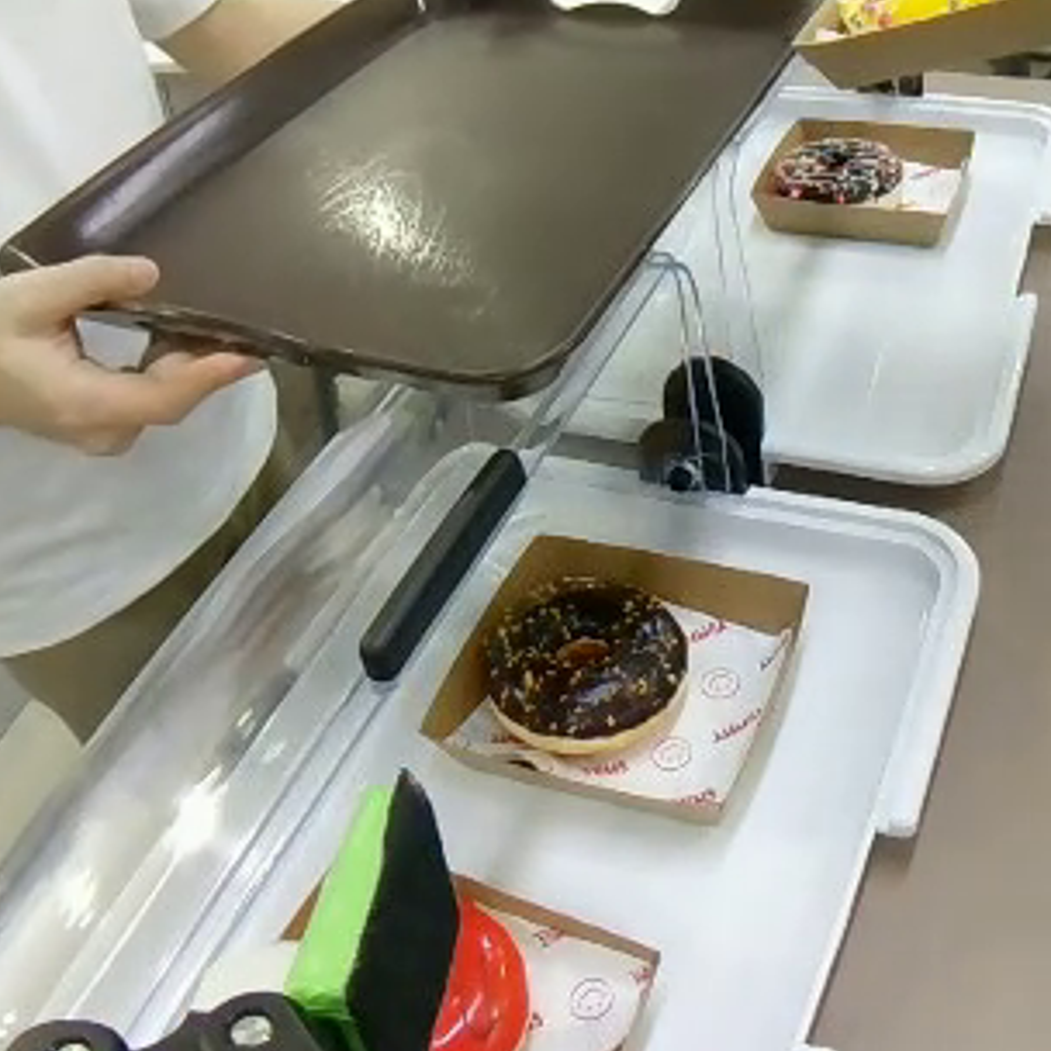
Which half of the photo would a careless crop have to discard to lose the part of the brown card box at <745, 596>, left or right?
right
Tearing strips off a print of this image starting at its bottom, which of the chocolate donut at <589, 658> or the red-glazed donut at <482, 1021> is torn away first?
the red-glazed donut
